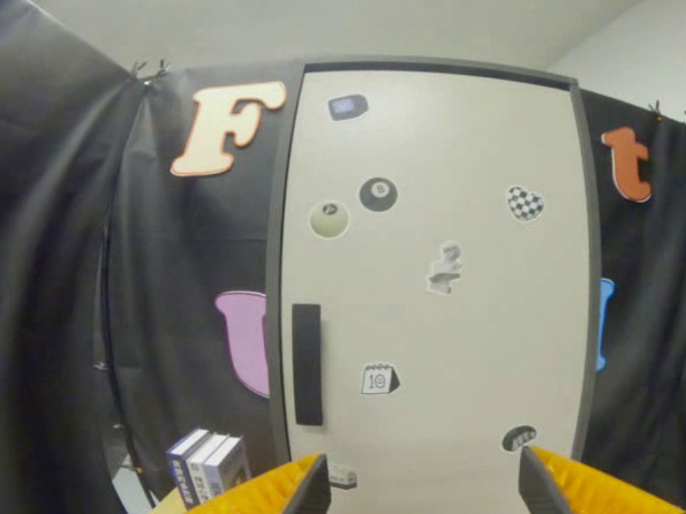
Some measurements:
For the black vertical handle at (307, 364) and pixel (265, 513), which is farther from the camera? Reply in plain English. Ranking the black vertical handle at (307, 364) and pixel (265, 513) by depth, the farther comes out as the black vertical handle at (307, 364).
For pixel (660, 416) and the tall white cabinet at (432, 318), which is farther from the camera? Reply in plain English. Ranking pixel (660, 416) and the tall white cabinet at (432, 318) by depth, the farther comes out as pixel (660, 416).
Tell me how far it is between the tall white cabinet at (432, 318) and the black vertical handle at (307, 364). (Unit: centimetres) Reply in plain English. The estimated distance from the black vertical handle at (307, 364) to the tall white cabinet at (432, 318) is 13.0 centimetres.
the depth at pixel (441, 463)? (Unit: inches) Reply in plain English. The range from the camera to pixel (441, 463) is 12.8 inches.
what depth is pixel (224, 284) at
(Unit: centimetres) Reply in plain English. The range from the camera to pixel (224, 284) is 84.8 centimetres.
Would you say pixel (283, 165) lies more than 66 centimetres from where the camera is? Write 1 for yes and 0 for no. 0
